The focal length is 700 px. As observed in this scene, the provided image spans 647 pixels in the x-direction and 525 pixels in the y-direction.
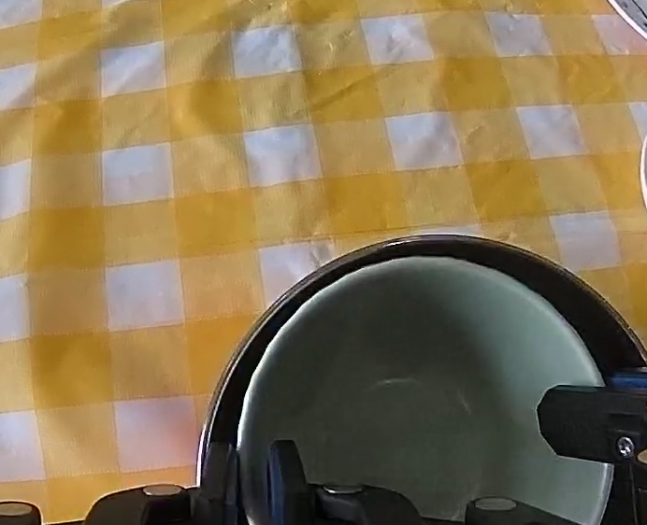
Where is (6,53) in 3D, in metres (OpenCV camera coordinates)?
(-0.160, -0.109, 0.319)

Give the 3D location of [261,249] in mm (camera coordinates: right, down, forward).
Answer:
(-26, -5, 290)

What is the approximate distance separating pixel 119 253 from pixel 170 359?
0.05 m

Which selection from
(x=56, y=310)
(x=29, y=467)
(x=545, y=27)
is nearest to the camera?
(x=29, y=467)

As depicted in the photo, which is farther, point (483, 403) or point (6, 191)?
point (6, 191)

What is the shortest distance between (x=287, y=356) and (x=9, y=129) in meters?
0.21

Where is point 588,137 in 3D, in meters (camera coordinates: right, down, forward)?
(0.129, -0.061, 0.318)

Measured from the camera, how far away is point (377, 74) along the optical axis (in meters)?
0.32

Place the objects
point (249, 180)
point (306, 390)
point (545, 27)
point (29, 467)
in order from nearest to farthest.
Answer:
point (306, 390) → point (29, 467) → point (249, 180) → point (545, 27)

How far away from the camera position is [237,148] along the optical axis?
12.04 inches

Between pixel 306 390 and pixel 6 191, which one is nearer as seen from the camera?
pixel 306 390

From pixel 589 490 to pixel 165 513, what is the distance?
118mm

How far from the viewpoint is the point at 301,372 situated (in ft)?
0.58

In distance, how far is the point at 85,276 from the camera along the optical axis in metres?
0.28

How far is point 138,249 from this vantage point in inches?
11.29

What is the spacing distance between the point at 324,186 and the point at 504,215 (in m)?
0.08

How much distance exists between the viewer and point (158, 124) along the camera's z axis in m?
0.31

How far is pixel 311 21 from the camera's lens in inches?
13.08

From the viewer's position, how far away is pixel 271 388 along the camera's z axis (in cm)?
17.0

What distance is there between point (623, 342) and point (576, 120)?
0.572ft

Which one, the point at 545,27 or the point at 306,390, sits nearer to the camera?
the point at 306,390

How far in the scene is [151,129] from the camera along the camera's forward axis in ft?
1.01

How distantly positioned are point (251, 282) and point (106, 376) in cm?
7.0
